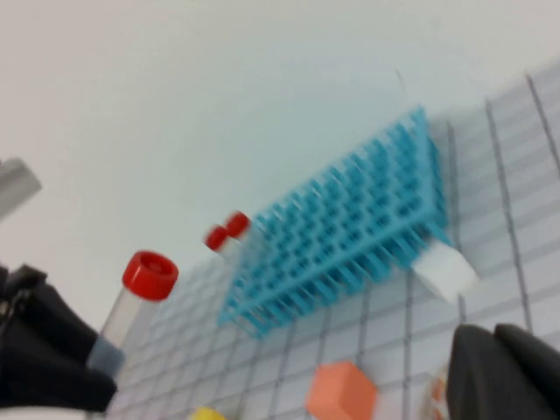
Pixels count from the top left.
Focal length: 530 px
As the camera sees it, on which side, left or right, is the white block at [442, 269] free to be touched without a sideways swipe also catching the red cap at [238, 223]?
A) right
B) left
A)
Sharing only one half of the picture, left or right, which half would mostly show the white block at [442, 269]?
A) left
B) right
B)
